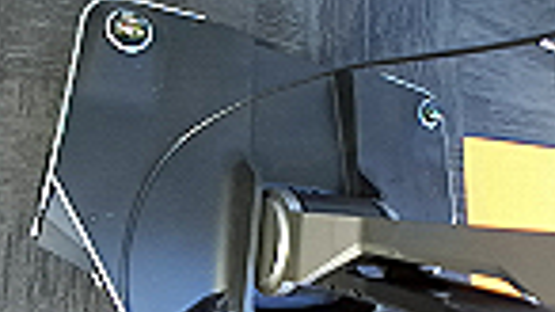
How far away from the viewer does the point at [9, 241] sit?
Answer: 54.3 centimeters
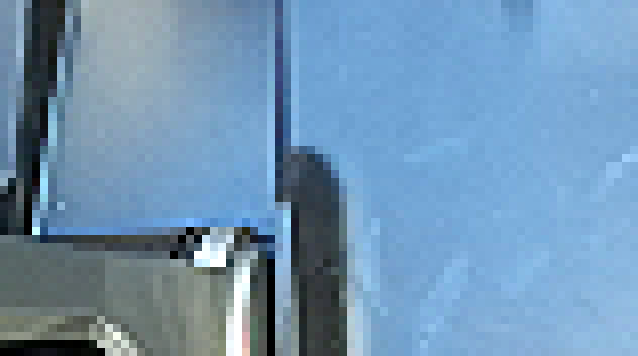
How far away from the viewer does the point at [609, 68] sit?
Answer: 42.8 centimeters
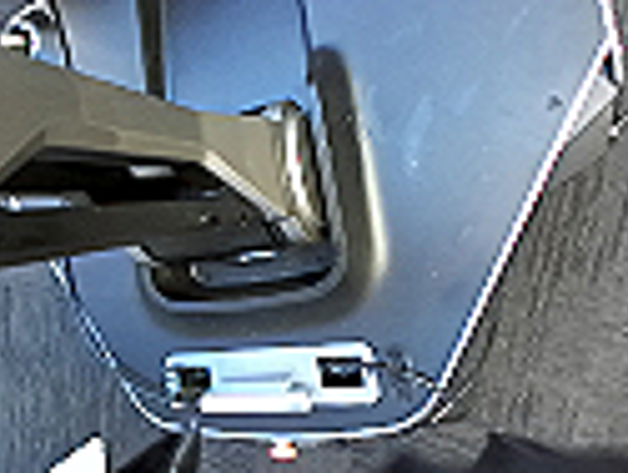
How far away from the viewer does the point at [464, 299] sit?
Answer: 37.6 centimeters
